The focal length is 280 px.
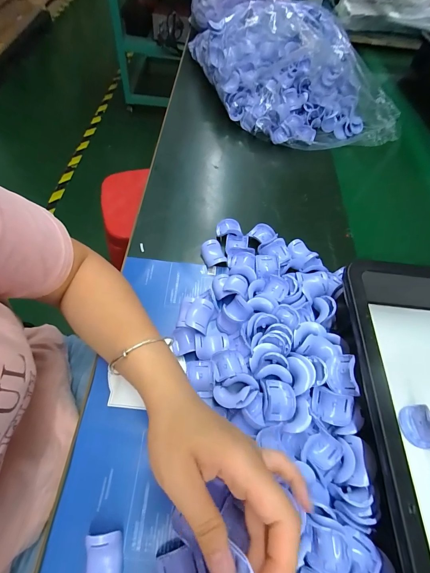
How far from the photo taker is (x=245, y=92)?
481 millimetres

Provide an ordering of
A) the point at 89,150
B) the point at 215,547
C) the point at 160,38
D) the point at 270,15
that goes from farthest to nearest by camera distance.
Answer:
1. the point at 89,150
2. the point at 160,38
3. the point at 270,15
4. the point at 215,547

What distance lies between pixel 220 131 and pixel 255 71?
0.117 meters

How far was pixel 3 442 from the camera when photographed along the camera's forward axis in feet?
0.718

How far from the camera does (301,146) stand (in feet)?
1.616

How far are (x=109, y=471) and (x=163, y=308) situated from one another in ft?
0.561

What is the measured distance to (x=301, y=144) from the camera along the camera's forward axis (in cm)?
49.5

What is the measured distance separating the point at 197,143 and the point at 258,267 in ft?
0.996

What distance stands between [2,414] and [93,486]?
122 mm

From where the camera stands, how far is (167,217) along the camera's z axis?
1.371ft

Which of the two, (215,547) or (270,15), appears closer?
(215,547)

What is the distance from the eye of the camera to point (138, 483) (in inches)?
10.84

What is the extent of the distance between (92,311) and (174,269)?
0.127 metres

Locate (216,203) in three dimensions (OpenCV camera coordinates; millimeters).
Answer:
(-1, -134, 433)

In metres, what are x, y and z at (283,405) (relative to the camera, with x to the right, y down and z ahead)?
(0.067, 0.118, 0.302)

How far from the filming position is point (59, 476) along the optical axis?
335 millimetres

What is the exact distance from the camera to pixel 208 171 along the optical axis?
0.459 meters

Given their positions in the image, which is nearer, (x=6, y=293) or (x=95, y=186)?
(x=6, y=293)

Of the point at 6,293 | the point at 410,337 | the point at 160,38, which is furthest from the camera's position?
the point at 160,38

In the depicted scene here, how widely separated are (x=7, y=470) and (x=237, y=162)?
53.4 cm

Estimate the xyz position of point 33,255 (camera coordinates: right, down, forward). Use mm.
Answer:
(-165, -30, 242)

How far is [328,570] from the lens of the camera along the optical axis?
0.789 ft

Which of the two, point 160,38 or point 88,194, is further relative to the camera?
point 88,194
